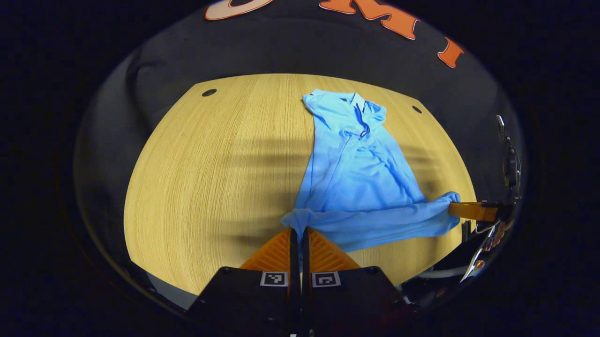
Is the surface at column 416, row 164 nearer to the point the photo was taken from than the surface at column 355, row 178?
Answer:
nope
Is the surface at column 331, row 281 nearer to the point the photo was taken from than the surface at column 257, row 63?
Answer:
yep
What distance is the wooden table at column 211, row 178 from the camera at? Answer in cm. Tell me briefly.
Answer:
24.0cm, roughly.
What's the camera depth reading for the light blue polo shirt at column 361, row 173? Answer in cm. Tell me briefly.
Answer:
Its depth is about 26.8cm.
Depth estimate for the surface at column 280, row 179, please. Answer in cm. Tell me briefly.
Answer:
I'd estimate 25.2cm.
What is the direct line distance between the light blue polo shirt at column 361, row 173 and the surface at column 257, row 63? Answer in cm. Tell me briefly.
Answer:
Best guess: 54.7cm.
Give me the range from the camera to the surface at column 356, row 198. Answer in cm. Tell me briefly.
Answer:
Around 23.9cm.
